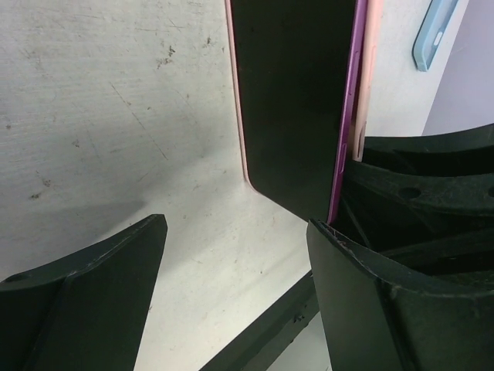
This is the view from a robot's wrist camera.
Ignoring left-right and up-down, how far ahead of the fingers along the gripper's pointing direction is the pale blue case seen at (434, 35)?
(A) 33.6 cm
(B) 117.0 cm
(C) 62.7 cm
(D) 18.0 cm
A
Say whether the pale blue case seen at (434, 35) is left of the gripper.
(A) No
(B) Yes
A
